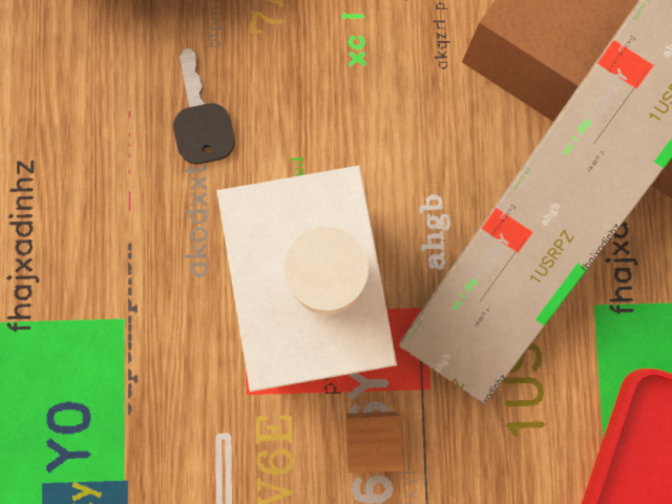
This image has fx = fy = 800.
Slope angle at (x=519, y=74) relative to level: 90 deg
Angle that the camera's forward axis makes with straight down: 7 deg
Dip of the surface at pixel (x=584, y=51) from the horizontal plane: 0 deg
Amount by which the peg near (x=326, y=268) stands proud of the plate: 3.3 centimetres
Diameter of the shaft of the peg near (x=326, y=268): 2.5 centimetres
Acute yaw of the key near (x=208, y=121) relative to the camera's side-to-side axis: 78 deg
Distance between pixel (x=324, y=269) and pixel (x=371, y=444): 10.9 centimetres
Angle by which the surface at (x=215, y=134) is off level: 0 deg
